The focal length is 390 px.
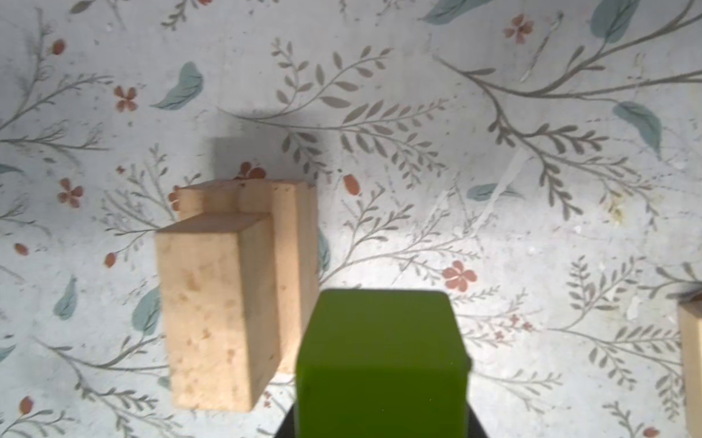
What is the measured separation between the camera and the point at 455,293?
0.177 meters

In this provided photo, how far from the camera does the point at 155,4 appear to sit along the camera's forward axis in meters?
0.178

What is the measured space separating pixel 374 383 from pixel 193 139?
156 mm

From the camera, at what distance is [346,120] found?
6.75 inches

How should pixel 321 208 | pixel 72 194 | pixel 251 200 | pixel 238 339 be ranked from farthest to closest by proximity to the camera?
pixel 72 194, pixel 321 208, pixel 251 200, pixel 238 339

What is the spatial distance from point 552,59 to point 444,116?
4.8 centimetres

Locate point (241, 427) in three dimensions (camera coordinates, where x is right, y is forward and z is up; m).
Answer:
(-0.056, 0.213, -0.101)

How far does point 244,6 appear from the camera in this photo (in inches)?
6.70

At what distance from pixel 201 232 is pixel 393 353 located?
85mm

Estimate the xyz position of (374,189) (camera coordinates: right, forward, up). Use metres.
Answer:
(0.011, 0.175, 0.013)

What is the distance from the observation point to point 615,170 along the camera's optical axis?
154mm

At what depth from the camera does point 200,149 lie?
0.187m

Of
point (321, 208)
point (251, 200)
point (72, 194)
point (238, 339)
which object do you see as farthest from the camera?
point (72, 194)

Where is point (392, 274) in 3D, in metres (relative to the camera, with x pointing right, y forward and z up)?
(0.020, 0.181, -0.024)

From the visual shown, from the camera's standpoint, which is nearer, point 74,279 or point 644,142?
point 644,142

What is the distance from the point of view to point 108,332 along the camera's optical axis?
0.217 m

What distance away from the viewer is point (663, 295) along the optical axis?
0.526 ft

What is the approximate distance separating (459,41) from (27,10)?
0.199 metres

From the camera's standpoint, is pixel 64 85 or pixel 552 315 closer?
pixel 552 315

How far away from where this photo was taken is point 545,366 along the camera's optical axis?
0.578 feet

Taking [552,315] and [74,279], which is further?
[74,279]

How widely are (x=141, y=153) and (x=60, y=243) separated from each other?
65mm

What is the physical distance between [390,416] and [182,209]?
4.96 inches
